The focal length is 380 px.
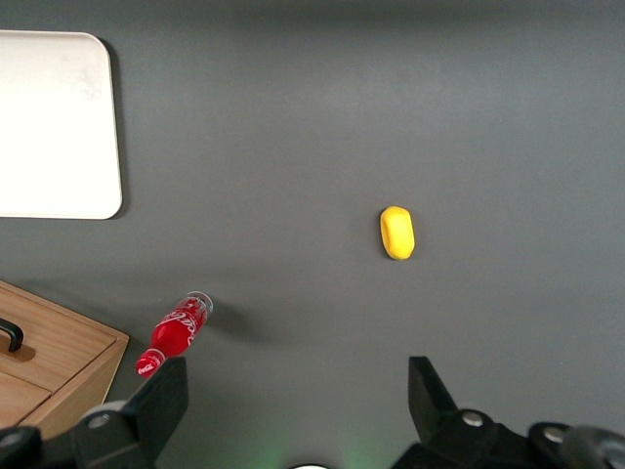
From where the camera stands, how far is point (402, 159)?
0.570m

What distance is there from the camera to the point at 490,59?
539mm

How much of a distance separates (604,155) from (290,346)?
0.579 m

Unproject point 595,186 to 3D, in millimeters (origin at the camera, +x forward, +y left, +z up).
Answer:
(578, -432, 76)

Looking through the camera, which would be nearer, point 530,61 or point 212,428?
point 530,61

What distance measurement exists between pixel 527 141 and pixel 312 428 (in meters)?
0.598

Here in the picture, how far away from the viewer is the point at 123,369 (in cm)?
64.7

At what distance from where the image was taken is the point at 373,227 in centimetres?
59.2

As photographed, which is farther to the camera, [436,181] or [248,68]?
[436,181]

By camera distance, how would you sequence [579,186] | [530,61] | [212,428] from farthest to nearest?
[212,428], [579,186], [530,61]

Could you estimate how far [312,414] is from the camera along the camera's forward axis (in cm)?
66.6

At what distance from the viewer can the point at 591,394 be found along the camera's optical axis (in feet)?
2.161

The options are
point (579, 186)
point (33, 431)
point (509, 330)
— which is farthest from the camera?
point (509, 330)

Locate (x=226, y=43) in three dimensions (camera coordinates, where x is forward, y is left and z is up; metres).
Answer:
(0.534, 0.130, 0.274)

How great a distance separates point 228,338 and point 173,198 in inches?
9.75

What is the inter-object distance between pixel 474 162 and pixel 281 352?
17.16 inches

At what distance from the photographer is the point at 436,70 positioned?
54.2 cm

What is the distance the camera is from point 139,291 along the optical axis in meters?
0.617

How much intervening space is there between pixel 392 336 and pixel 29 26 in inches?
28.19

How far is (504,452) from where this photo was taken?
3.53 inches

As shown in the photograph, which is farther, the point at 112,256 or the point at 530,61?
the point at 112,256

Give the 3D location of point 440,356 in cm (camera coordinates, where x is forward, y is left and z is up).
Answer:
(64.1, -21.2, -20.7)

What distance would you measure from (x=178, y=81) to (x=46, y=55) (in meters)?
0.191
